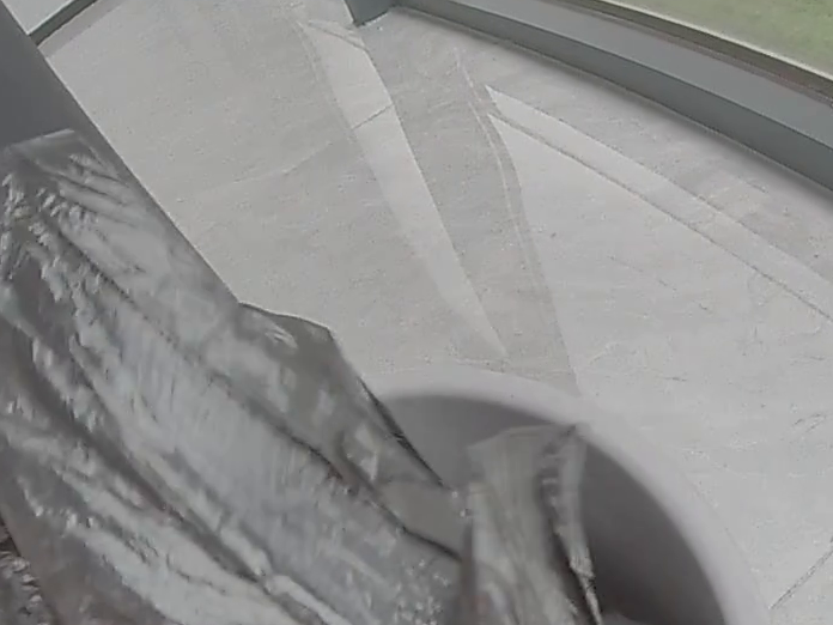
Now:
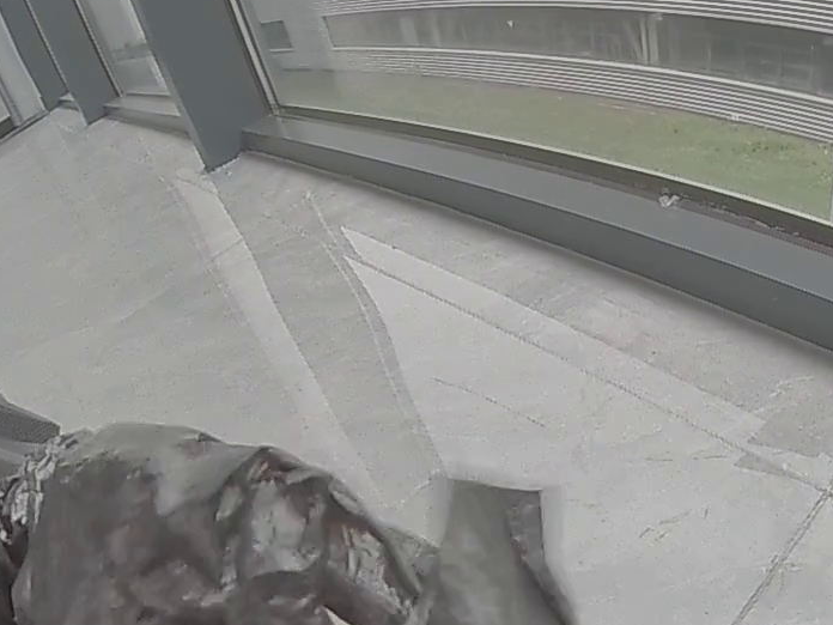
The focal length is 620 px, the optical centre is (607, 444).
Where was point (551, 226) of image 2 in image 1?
[720, 117]
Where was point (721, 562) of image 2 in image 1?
out of view
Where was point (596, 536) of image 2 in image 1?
[754, 420]
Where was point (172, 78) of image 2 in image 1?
out of view
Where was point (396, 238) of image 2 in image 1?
[561, 111]
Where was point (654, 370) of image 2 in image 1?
[814, 273]
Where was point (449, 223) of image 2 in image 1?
[614, 100]
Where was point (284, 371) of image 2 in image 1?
[456, 235]
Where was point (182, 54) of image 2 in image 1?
out of view
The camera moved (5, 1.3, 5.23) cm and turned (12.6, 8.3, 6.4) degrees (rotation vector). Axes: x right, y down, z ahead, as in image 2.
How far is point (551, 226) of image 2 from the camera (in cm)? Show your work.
Match in image 1: (720, 117)
Lens distortion: too large to triangulate
Depth ≈ 58.6 cm
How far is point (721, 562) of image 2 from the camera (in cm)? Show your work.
Match in image 1: out of view, so can't triangulate
Depth ≈ 35.8 cm
